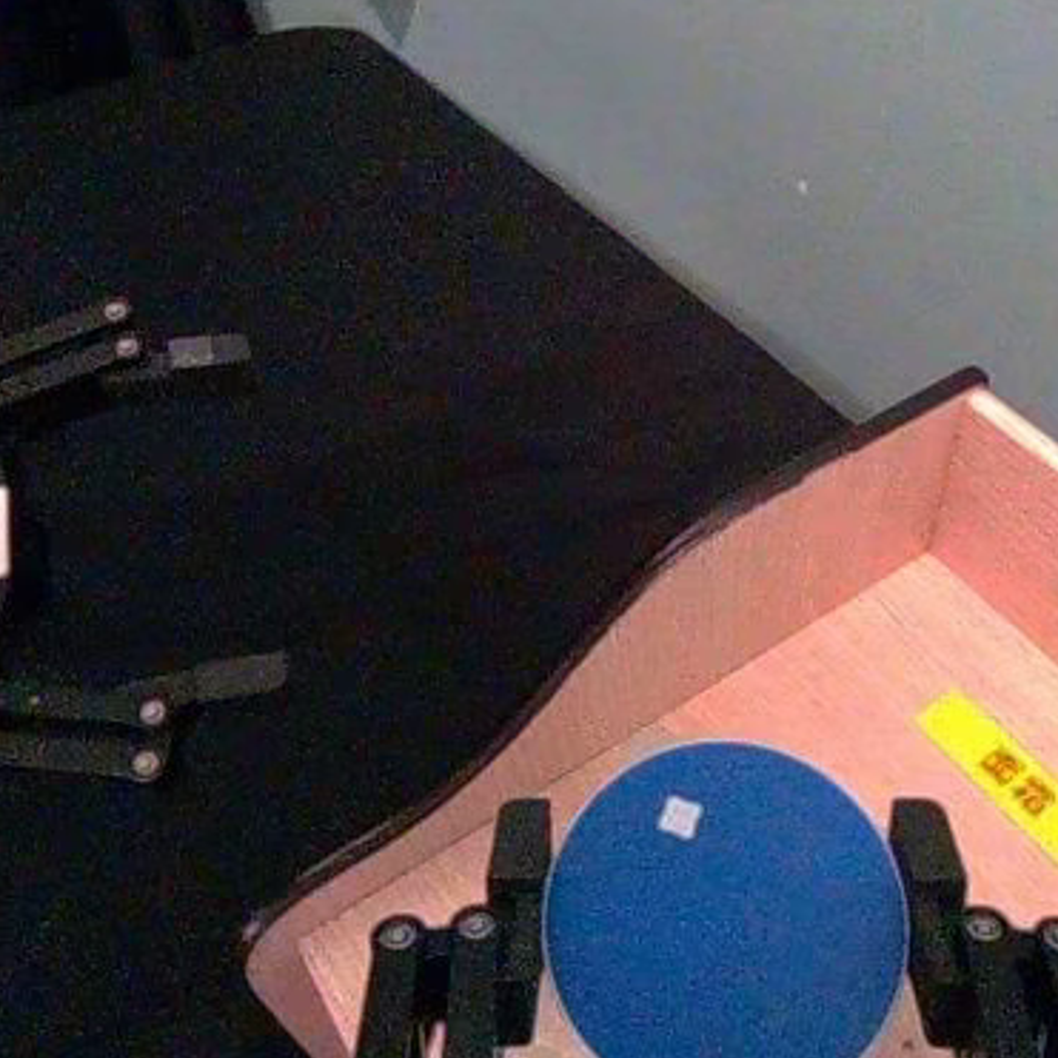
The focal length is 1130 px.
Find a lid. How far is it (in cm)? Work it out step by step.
Location: (725, 899)
Opposite edges: (548, 914), (901, 900)
Size in the image = sqrt((901 - 548)^2 + (914 - 900)^2) = 353 px
True size ≈ 4.8 cm
Depth = focal length * true size / size in the image = 1130 * 4.8 / 353 = 15.4 cm
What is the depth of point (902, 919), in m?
0.15
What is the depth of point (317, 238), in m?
0.53
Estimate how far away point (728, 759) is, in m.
0.16
